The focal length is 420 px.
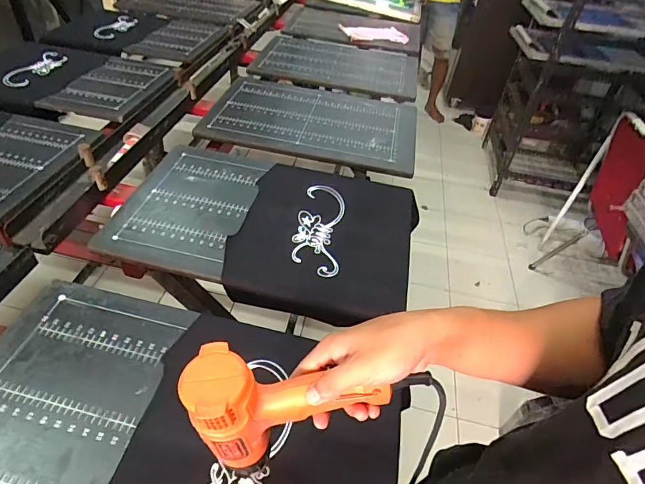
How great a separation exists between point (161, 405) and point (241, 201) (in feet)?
1.509

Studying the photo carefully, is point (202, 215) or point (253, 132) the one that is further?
point (253, 132)

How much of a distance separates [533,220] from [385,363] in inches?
101.72

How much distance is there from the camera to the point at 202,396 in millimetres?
340

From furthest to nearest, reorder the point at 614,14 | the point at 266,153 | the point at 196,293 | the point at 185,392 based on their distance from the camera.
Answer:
the point at 614,14
the point at 266,153
the point at 196,293
the point at 185,392

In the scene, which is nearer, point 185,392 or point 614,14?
point 185,392

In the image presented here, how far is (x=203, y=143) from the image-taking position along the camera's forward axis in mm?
1144

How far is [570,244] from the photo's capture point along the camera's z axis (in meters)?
2.243

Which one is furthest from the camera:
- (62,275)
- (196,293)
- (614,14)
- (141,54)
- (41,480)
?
(614,14)

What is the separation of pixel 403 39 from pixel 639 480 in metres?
2.168

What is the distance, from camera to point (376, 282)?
2.665 ft

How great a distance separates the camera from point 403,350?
357mm

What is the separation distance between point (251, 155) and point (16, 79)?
2.778ft

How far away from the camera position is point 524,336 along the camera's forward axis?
1.301 feet

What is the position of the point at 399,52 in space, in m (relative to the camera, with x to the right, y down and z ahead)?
(0.347, -0.864, 1.942)

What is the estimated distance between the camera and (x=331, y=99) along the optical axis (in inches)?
55.09

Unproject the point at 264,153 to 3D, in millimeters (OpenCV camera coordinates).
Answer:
(-159, -243, 1136)

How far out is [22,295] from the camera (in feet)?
5.576

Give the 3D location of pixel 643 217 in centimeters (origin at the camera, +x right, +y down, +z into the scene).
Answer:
(69.9, -5.3, 96.5)

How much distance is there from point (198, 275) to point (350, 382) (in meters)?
0.488

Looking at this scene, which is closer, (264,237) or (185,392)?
(185,392)

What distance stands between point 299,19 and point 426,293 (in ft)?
5.171

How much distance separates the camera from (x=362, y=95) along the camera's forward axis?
4.908 ft
